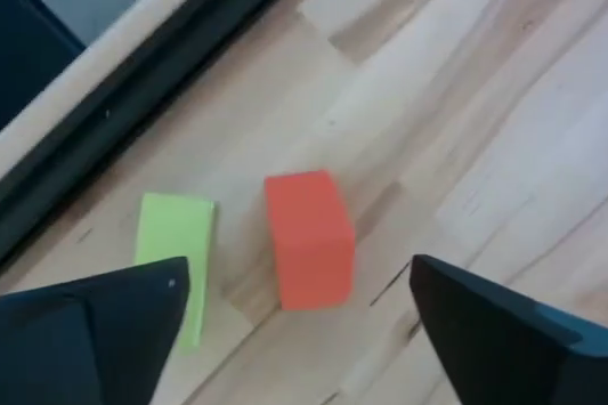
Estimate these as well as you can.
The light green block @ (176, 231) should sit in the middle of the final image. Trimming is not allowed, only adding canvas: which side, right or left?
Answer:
left
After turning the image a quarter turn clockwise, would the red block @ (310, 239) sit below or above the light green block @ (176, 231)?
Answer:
below
